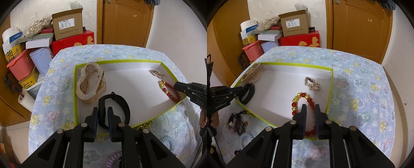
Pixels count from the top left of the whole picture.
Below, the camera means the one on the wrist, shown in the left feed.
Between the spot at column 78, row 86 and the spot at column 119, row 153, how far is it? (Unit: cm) Straight line: 13.1 centimetres.
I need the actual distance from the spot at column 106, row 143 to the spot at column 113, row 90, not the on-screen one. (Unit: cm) Roughly 10.6 centimetres.
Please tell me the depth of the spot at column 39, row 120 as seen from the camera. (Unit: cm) Its depth is about 11.7 centimetres.
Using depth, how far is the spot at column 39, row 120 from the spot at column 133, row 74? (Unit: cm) Estimated: 25.5 centimetres.
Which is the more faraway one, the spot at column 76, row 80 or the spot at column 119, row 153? Probably the spot at column 76, row 80.
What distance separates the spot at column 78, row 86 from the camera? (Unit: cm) That's 13.1 centimetres.
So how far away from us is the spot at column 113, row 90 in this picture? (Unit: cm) Estimated at 16.7 centimetres.
